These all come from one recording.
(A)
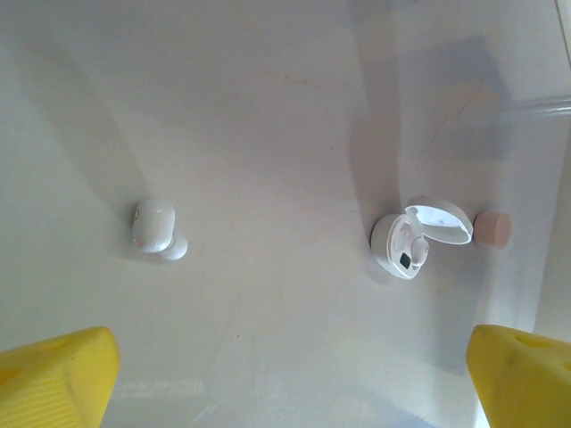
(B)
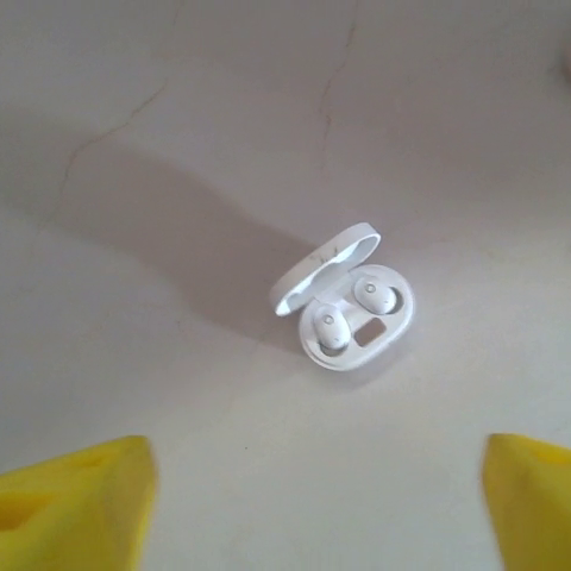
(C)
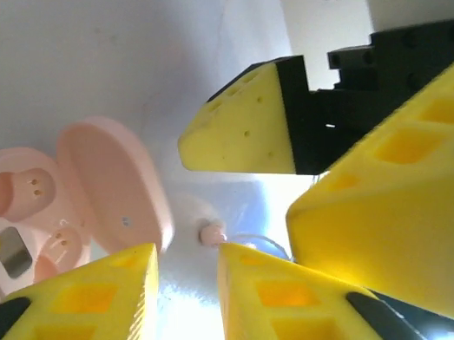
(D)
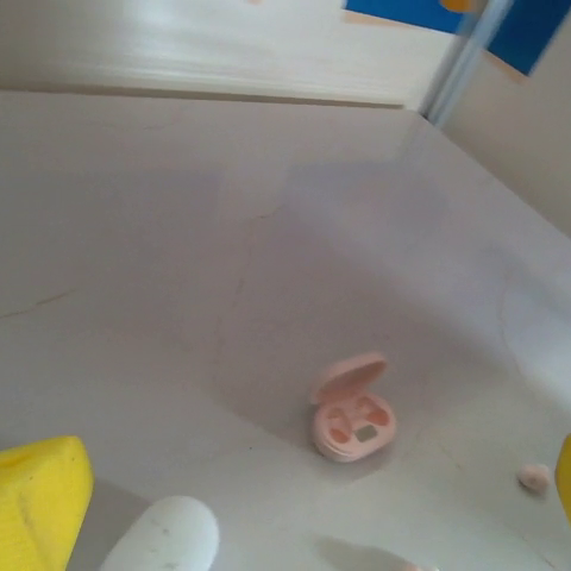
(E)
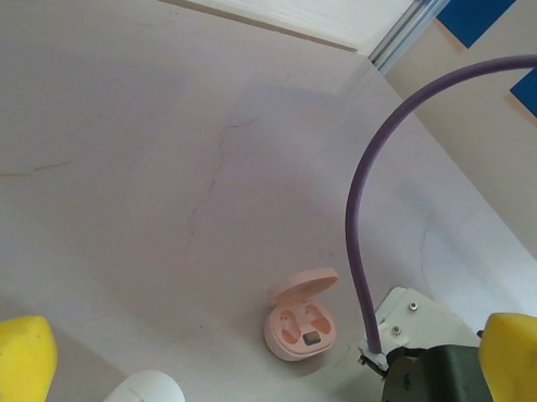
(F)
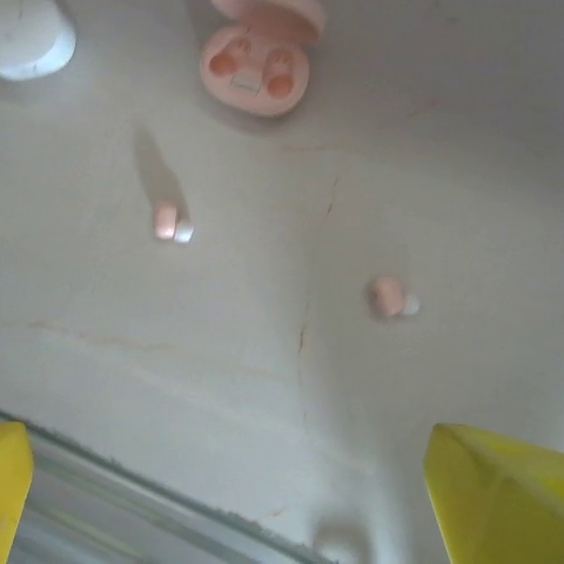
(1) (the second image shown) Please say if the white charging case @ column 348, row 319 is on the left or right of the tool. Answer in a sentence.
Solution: For the white charging case @ column 348, row 319, it's right.
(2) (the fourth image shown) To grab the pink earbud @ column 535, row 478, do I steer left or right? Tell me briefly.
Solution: Right, that's it.
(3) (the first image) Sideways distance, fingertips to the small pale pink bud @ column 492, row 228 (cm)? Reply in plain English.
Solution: 21.8 centimeters to the right to line up with the small pale pink bud @ column 492, row 228.
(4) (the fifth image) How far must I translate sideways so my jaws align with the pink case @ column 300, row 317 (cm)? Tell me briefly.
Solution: Approximately 2.7 centimeters to the right.
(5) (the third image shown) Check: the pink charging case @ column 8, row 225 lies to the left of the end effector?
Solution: yes
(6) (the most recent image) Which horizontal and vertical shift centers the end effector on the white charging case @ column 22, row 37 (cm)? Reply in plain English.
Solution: Needs 11.5 centimeters to the left and 8.0 centimeters up to point at the white charging case @ column 22, row 37.
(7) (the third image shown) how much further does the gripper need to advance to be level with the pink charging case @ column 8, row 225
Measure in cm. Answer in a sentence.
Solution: It's 1.3 centimeters.
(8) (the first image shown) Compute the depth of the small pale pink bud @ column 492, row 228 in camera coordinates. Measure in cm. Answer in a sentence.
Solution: The small pale pink bud @ column 492, row 228 sits about 37.3 centimeters away.
